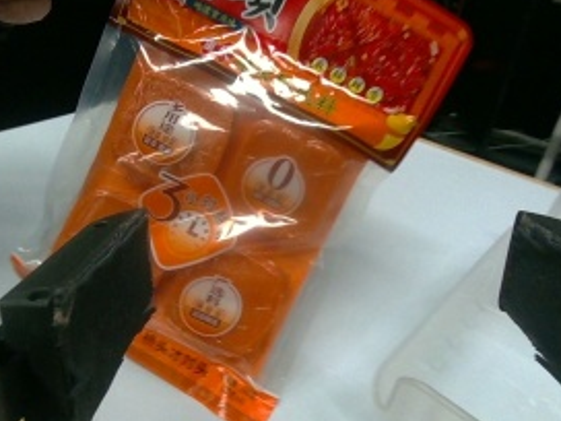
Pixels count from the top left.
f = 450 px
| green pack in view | No |
